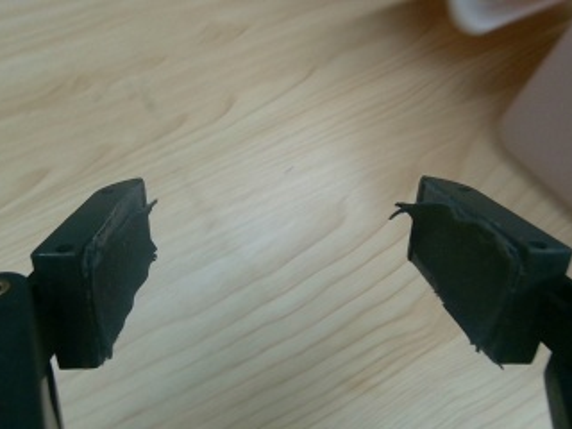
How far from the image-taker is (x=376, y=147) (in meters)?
0.233

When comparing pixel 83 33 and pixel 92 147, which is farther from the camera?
pixel 83 33

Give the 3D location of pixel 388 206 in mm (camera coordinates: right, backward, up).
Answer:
(54, -212, 4)

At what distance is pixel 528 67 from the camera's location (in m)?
0.287

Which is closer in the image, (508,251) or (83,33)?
(508,251)

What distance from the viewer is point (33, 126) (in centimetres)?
21.7

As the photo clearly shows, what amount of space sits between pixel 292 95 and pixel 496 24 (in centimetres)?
12.2

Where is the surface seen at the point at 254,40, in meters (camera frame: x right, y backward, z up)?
(-0.023, -0.278, 0.126)

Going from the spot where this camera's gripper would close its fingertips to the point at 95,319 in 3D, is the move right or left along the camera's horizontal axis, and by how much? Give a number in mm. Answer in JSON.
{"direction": "left", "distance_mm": 33}

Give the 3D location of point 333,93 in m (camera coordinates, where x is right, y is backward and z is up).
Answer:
(0.030, -0.255, 0.078)

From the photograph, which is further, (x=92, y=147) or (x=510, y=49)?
(x=510, y=49)

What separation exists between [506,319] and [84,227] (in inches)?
3.40

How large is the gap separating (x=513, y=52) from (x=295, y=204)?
21.5 centimetres

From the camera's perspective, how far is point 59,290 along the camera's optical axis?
0.069m

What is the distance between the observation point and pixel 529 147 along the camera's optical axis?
22.1 centimetres

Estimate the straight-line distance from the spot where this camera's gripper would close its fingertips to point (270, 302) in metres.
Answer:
0.083

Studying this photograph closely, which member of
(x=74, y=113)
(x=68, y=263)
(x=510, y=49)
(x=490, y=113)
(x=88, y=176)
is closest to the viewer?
(x=68, y=263)

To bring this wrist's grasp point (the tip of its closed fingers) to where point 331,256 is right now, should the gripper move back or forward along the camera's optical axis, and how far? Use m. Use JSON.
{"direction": "forward", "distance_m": 0.085}

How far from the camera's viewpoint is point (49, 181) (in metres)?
0.200

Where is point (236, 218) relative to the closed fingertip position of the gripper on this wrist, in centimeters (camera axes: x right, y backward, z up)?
(-2.2, -9.1, -0.7)

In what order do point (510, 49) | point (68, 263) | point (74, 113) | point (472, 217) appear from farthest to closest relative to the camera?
1. point (510, 49)
2. point (74, 113)
3. point (472, 217)
4. point (68, 263)

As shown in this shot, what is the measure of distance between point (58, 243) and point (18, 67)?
0.239 m

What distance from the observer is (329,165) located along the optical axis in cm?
22.2

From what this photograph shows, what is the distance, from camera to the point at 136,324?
16.8cm

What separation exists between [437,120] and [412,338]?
14.1 centimetres

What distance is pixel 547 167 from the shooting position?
0.217 meters

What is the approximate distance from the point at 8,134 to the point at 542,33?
0.383 metres
